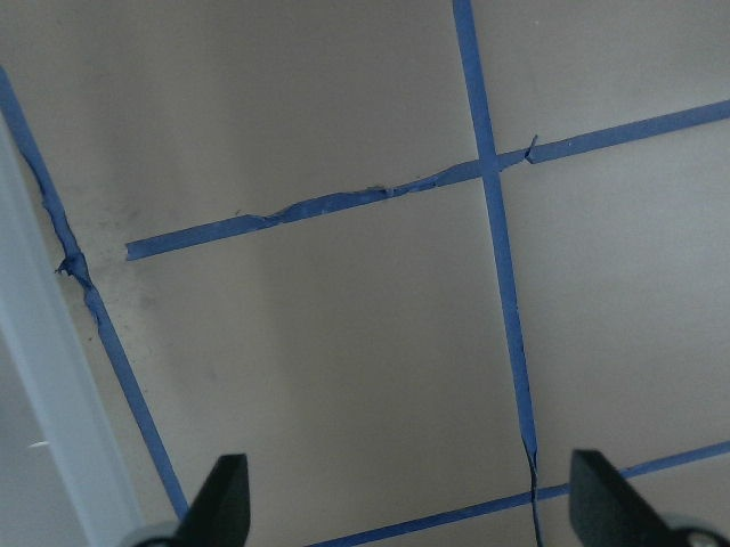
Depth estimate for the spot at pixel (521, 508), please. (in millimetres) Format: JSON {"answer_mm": 381}
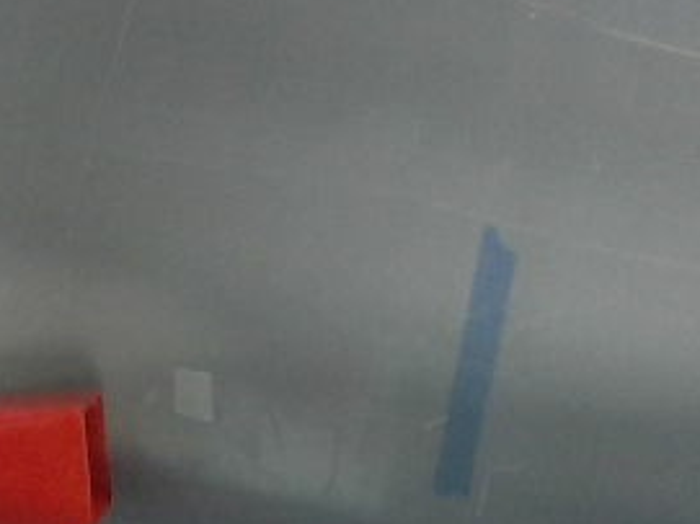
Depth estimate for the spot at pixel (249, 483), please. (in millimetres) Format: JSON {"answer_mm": 319}
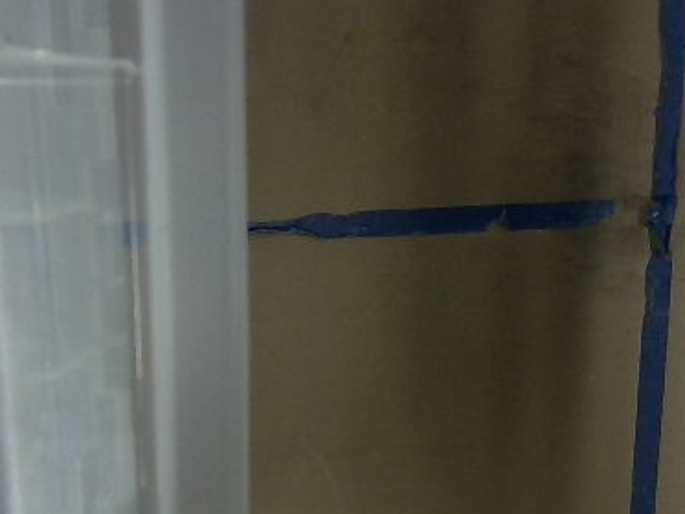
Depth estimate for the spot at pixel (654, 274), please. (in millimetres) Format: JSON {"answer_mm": 328}
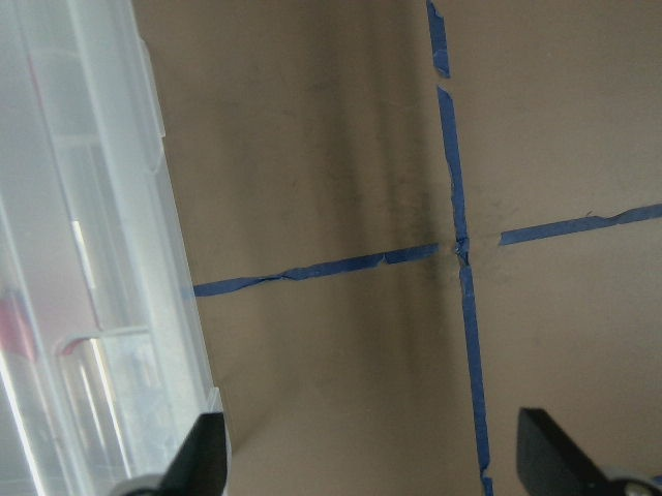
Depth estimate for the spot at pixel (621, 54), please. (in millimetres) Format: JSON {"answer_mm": 331}
